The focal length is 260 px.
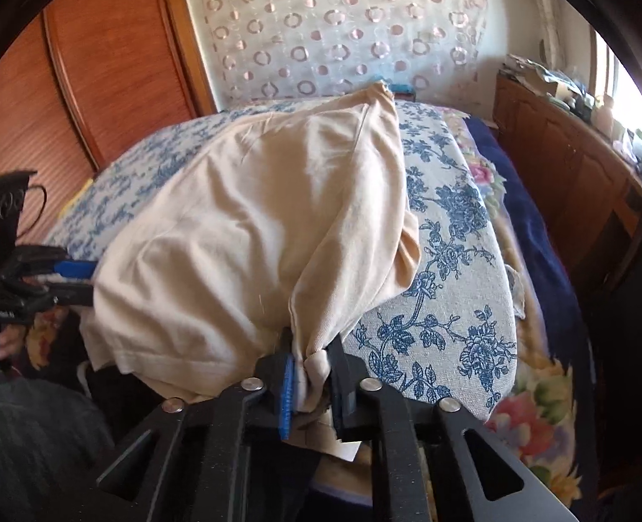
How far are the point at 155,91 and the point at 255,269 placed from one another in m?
1.361

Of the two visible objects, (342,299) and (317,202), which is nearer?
(342,299)

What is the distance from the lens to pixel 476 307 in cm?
13.0

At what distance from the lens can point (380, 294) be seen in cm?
13.2

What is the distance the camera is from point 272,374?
8.2 cm

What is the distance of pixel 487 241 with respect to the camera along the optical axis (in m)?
0.159

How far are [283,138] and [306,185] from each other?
106mm

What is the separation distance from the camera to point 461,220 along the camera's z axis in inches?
6.93

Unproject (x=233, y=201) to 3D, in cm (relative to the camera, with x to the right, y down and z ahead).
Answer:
(-6.8, -4.7, 19.0)

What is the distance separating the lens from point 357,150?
0.585ft

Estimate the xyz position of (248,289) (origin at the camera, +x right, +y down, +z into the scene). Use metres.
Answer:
(-0.038, 0.015, 0.133)

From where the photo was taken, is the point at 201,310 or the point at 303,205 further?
the point at 303,205

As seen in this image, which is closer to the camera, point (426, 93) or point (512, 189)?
point (512, 189)

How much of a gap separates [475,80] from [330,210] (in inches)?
85.85

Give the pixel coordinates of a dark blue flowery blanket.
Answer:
[532, 251]

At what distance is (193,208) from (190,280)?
3.77 inches

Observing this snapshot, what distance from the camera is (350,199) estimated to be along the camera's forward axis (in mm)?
138

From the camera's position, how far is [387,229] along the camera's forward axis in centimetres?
13.8

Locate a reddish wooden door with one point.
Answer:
(106, 75)

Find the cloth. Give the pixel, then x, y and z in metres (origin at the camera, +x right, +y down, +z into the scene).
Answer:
(270, 225), at (-0.032, -0.023, 0.159)
